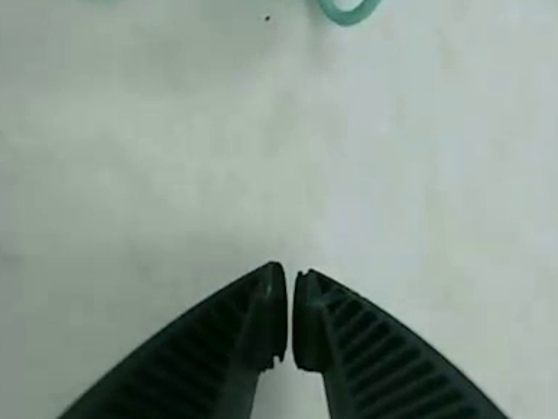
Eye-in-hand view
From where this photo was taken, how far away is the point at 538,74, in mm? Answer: Around 172 mm.
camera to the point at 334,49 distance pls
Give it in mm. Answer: Around 167 mm.
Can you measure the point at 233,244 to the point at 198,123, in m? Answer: Around 0.031 m.
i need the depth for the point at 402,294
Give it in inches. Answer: Around 6.6 in.
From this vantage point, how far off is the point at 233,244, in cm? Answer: Around 16.3 cm.
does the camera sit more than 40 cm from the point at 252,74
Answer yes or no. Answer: No.
